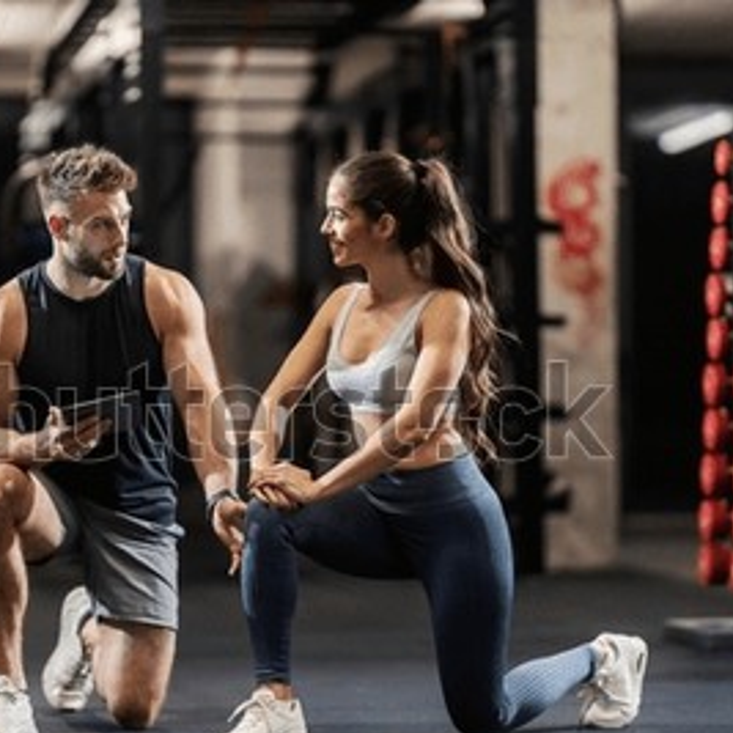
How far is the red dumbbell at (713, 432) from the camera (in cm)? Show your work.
Edge pixels: (715, 408), (715, 450)
Actual size ~ 14.9 cm
Apparent size = 450 - 408 = 42 px
Focal length ~ 3680 px
Depth = focal length * actual size / apparent size = 3680 * 14.9 / 42 = 1305.5 cm
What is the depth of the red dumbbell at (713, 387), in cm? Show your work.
Edge pixels: (715, 362), (715, 406)
Actual size ~ 15.3 cm
Apparent size = 406 - 362 = 44 px
Depth = focal length * actual size / apparent size = 3680 * 15.3 / 44 = 1279.6 cm
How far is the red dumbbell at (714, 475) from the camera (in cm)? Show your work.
Edge pixels: (714, 453), (714, 497)
Actual size ~ 15.4 cm
Apparent size = 497 - 453 = 44 px
Depth = focal length * actual size / apparent size = 3680 * 15.4 / 44 = 1288.0 cm
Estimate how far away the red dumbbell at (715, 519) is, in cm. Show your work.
Edge pixels: (713, 499), (713, 539)
Actual size ~ 14.1 cm
Apparent size = 539 - 499 = 40 px
Depth = focal length * actual size / apparent size = 3680 * 14.1 / 40 = 1297.2 cm
